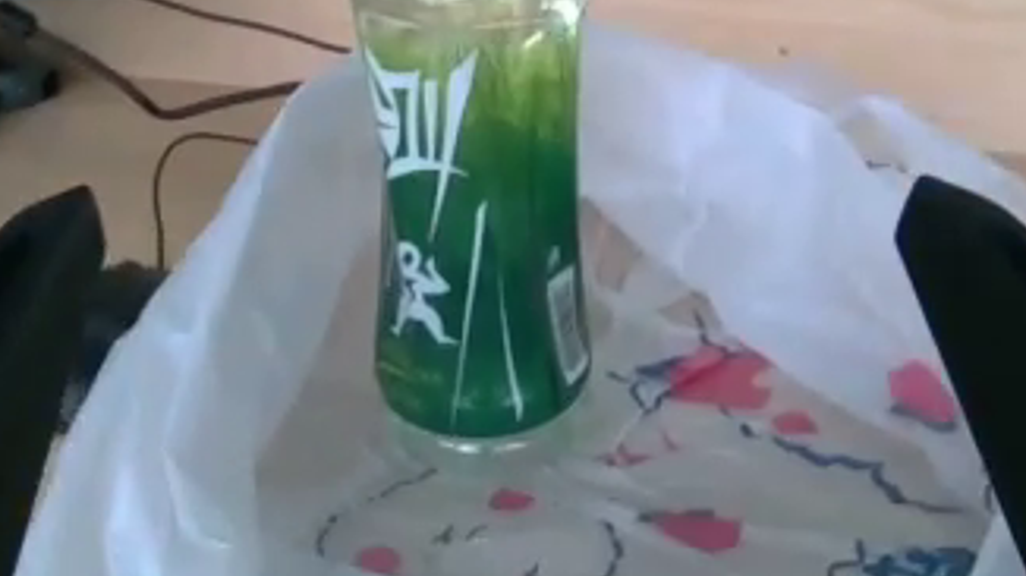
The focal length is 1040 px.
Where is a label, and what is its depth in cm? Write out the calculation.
Position in the image: (483, 338)
Edge pixels: (386, 229), (578, 222)
Apparent size = √((578 − 386)² + (229 − 222)²) = 192 px
True size ≈ 5.6 cm
Depth = focal length × true size / apparent size = 1040 × 5.6 / 192 = 30.3 cm
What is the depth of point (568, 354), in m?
0.32
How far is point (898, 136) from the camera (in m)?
0.37
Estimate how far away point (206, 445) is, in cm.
26.2
